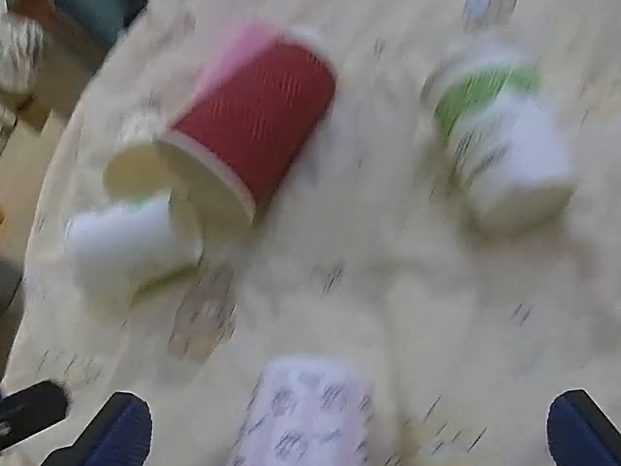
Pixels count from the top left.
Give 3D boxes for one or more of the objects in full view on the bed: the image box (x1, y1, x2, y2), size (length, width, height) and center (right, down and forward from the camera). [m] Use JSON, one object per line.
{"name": "white paper cup", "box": [421, 38, 575, 233], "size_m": [0.080, 0.061, 0.064], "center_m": [0.099, -0.049, 0.238]}

